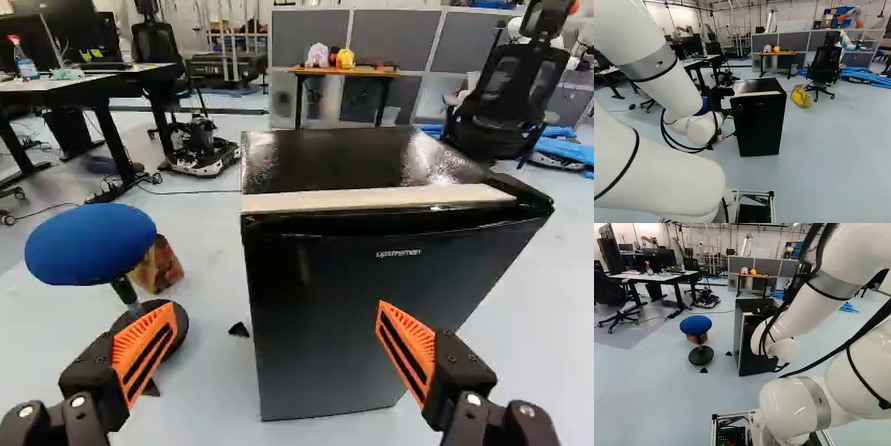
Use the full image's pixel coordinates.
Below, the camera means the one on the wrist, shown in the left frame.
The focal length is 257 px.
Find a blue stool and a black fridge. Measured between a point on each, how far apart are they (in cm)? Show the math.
Blue stool: pixel (90, 245), depth: about 60.9 cm
Black fridge: pixel (360, 317), depth: about 48.6 cm
Difference across the image: about 61.7 cm
Depth difference = 60.9 - 48.6 = 12.3 cm
Total distance = sqrt(difference across the image^2 + depth difference^2) = sqrt(61.7^2 + 12.3^2) = 62.9 cm
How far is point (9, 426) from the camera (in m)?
0.093
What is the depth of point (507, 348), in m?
1.013
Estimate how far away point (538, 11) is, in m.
1.128
